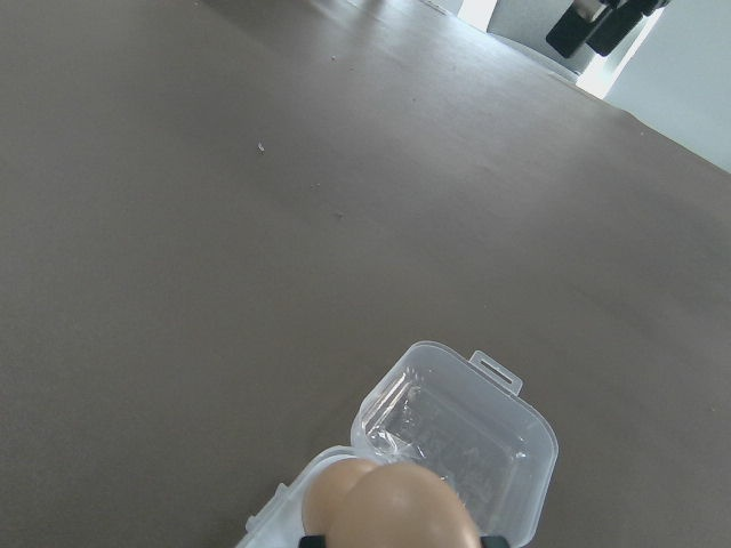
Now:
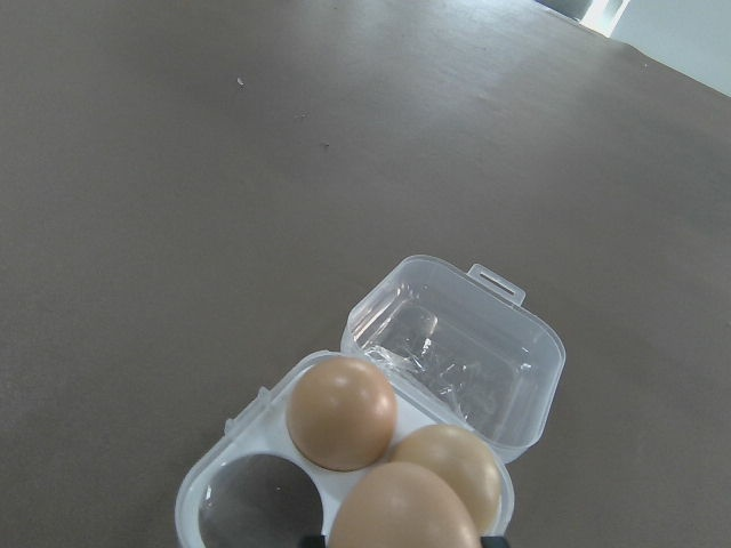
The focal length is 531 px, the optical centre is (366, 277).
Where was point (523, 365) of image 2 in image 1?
[518, 454]
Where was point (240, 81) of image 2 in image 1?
[261, 147]
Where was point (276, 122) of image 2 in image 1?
[294, 191]
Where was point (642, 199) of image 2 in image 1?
[634, 277]
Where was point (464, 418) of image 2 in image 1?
[461, 507]
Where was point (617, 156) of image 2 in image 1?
[612, 231]
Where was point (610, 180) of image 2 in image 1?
[604, 257]
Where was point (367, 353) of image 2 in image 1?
[373, 438]
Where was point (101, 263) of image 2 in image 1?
[128, 337]
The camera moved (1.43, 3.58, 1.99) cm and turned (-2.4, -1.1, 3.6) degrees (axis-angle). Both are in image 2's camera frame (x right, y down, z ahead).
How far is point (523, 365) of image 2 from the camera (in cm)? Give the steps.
In image 1: (518, 454)
Lens distortion: small
Without the rotation = (518, 454) rotated by (2.4, 1.1, -3.6) degrees = (537, 420)
Parallax in y = 420 - 365 = 55 px
Pixels from centre = 420 - 277 = 143 px
Depth = (focal length × move down - pixels from centre × move ahead) / parallax = (531 × 3.58 - 143 × 1.99) / 55 = (1900.98 - 284.57) / 55 = 1616.41 / 55 = 29.4 cm
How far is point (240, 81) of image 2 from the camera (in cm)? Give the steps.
In image 1: (261, 147)
Lens distortion: small
Without the rotation = (261, 147) rotated by (2.4, 1.1, -3.6) degrees = (262, 130)
Parallax in y = 130 - 81 = 49 px
Pixels from centre = 130 - 277 = -147 px
Depth = (focal length × move down - pixels from centre × move ahead) / parallax = (531 × 3.58 - (-147) × 1.99) / 49 = (1900.98 - (-292.53)) / 49 = 2193.51 / 49 = 44.8 cm
